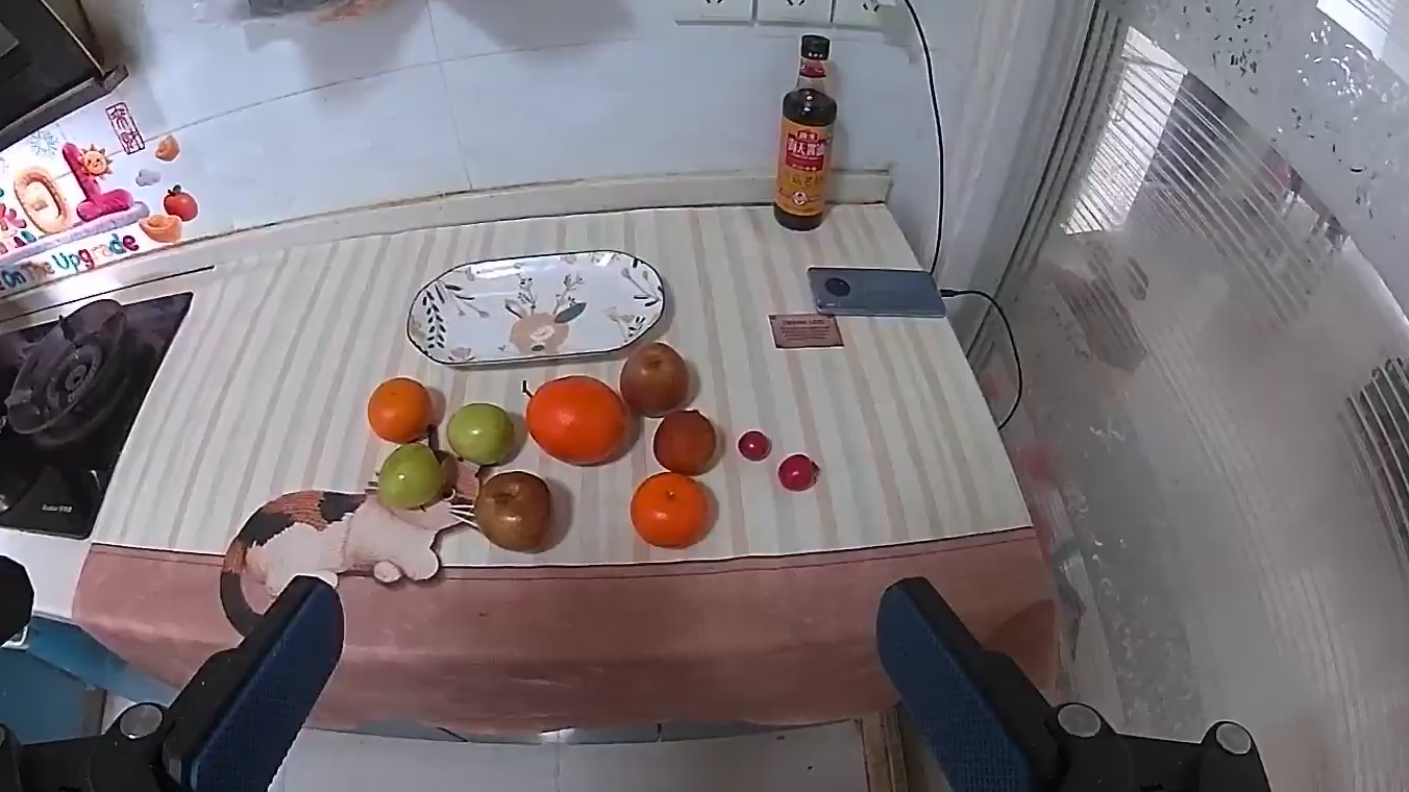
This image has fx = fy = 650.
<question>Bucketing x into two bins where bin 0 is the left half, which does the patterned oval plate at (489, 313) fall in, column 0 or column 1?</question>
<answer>Column 0</answer>
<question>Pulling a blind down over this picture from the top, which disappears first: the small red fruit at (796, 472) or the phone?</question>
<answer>The phone</answer>
